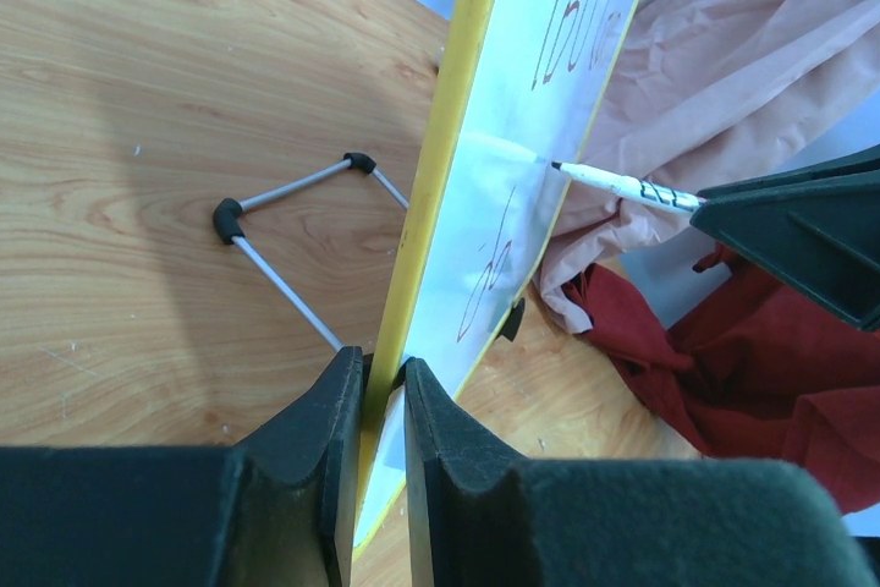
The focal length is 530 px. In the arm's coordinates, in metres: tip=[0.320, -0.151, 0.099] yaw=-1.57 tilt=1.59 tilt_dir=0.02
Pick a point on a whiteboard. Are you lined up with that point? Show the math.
Whiteboard: pixel (550, 25)
Spot straight below the gripper: (383, 364)
Offset right in the picture ≈ -0.011 m, after correcting for the viewing angle (in raw pixels, the point is right of the landing spot)
Offset up in the picture ≈ 0.065 m
Picture right, in the arm's axes = (cos(yaw), sin(yaw)) = (cos(-1.57), sin(-1.57)) = (0.001, -1.000)
Picture up, in the arm's axes = (-sin(yaw), cos(yaw)) = (1.000, 0.001)
Move = offset right × picture right + offset up × picture up = -0.011 × (0.001, -1.000) + 0.065 × (1.000, 0.001) = (0.065, 0.011) m
Goal = tip + move = (0.320, -0.151) + (0.065, 0.011) = (0.385, -0.140) m
Distance to move = √(0.065² + 0.011²) = 0.066 m
Lined up (within 0.02 m)? 0.066 ≥ 0.02, so no
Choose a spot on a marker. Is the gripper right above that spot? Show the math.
Marker: pixel (630, 188)
Spot straight below the gripper: (383, 364)
Offset right in the picture ≈ 0.099 m
Offset up in the picture ≈ 0.116 m
Picture right, in the arm's axes = (cos(yaw), sin(yaw)) = (cos(-1.57), sin(-1.57)) = (0.001, -1.000)
Picture up, in the arm's axes = (-sin(yaw), cos(yaw)) = (1.000, 0.001)
Move = offset right × picture right + offset up × picture up = 0.099 × (0.001, -1.000) + 0.116 × (1.000, 0.001) = (0.116, -0.099) m
Goal = tip + move = (0.320, -0.151) + (0.116, -0.099) = (0.436, -0.250) m
Distance to move = √(0.116² + (-0.099)²) = 0.153 m
Lined up (within 0.02 m)? 0.153 ≥ 0.02, so no
